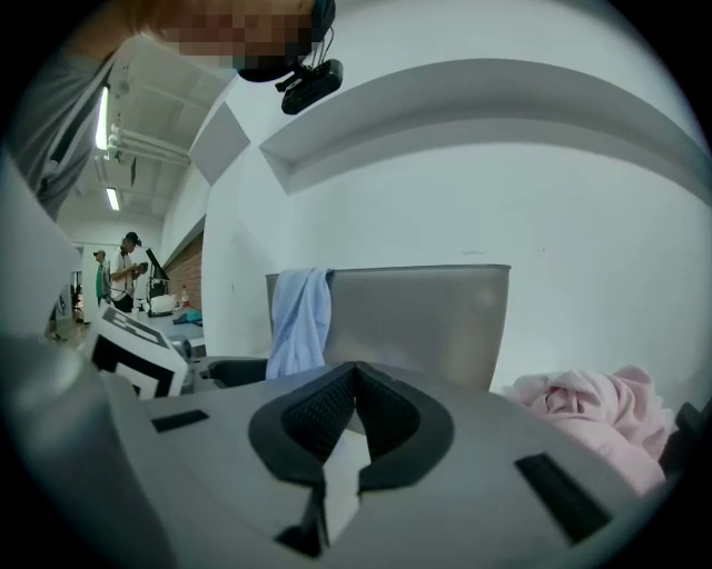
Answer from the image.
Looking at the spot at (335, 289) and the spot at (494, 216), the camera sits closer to the spot at (335, 289).
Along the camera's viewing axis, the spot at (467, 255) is 33.2 cm out.
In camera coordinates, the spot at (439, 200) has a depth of 35.3 cm.
